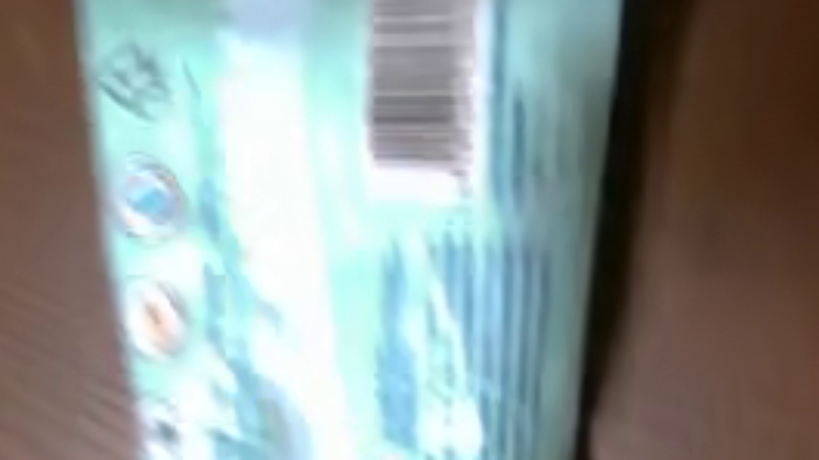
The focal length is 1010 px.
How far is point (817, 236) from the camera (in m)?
0.139
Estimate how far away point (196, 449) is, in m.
0.166
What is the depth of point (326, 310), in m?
0.145
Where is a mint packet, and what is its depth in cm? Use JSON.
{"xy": [350, 245], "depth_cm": 13.9}
